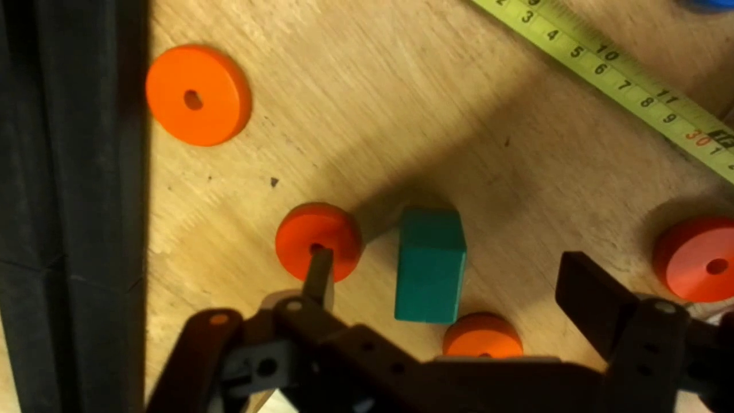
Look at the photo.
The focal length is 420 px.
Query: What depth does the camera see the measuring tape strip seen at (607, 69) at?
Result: The depth is 0.135 m.
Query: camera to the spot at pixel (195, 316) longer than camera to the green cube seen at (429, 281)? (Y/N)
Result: N
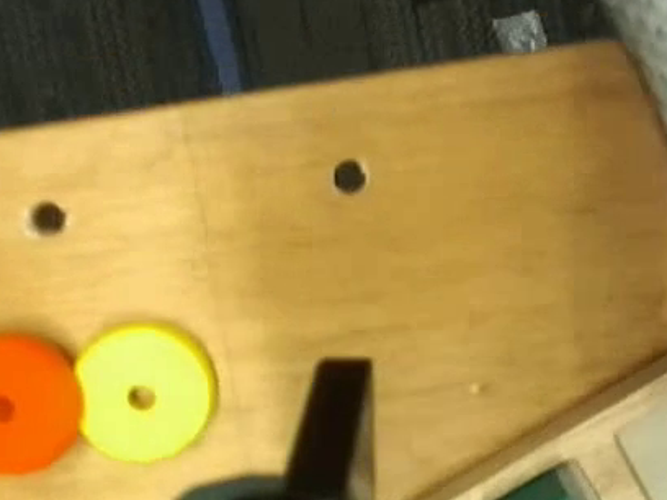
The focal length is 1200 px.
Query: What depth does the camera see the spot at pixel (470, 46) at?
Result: The depth is 1.195 m.
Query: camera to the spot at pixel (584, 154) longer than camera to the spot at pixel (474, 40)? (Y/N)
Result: N
